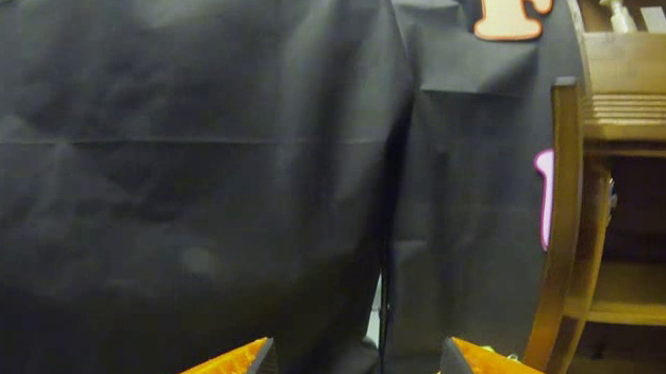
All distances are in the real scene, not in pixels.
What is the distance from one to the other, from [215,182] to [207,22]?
10.46 inches

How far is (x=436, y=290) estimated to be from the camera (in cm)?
69.3

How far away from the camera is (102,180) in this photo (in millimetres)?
336

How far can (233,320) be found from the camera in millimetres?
445

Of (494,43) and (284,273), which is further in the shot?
(494,43)

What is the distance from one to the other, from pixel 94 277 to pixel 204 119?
0.267m

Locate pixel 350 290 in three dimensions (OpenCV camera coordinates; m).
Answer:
(0.031, 0.220, 0.609)

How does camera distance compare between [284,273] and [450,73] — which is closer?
[284,273]

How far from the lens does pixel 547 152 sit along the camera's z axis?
58.6 cm

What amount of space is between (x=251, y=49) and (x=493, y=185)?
0.545 m

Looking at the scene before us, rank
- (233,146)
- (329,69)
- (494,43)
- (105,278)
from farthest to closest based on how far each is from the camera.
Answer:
1. (494,43)
2. (329,69)
3. (233,146)
4. (105,278)

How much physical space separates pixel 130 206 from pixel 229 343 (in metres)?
0.270

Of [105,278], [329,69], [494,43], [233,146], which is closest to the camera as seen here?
[105,278]

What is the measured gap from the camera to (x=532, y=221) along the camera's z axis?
23.96 inches

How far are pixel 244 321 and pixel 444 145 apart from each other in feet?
1.747

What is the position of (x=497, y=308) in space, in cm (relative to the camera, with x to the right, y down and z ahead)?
(36.4, 31.2, 65.4)

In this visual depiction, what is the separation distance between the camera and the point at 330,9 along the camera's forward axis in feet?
1.896

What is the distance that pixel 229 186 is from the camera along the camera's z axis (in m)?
0.435

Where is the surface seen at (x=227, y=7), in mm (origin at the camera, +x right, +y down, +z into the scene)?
(-169, -313, 442)

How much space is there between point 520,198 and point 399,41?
470 mm

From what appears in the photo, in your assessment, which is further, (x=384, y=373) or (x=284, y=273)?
(x=384, y=373)

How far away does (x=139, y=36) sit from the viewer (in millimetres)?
361

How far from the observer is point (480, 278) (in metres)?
0.678
